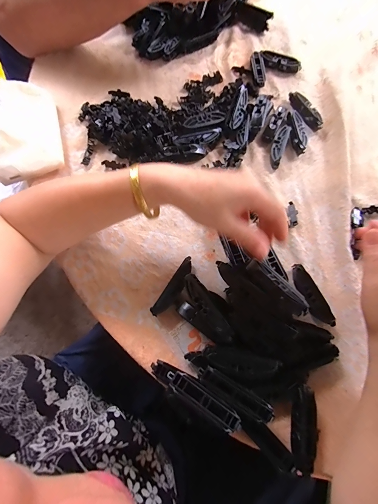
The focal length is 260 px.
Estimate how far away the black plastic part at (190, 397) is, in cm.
26.6
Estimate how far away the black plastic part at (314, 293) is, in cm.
31.9
